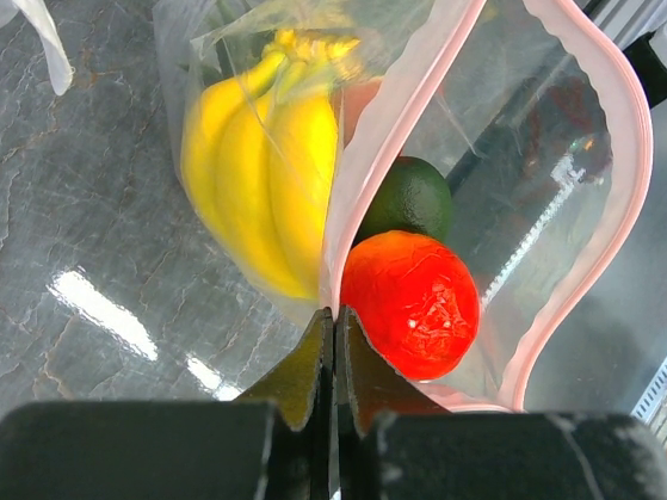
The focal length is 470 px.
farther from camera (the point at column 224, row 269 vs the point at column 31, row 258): The point at column 224, row 269.
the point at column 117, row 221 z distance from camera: 389 mm.
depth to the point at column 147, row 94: 389 mm.
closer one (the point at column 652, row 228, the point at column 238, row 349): The point at column 238, row 349.
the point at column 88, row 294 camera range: 385 mm.
